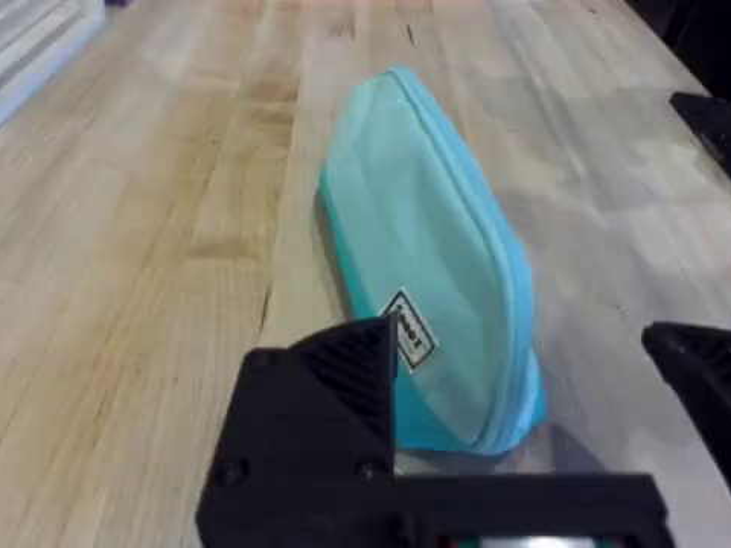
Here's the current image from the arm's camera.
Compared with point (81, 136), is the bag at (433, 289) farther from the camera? no
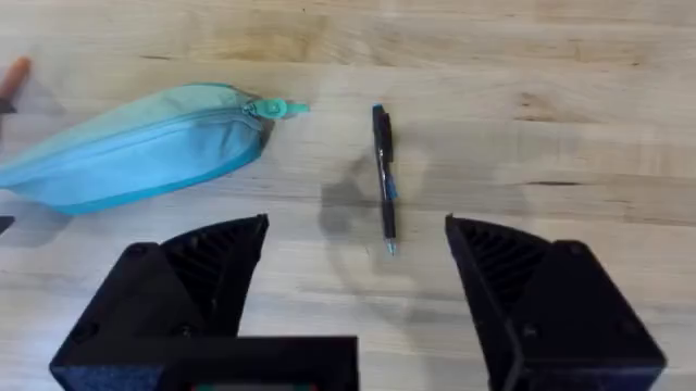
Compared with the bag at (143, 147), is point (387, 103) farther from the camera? yes
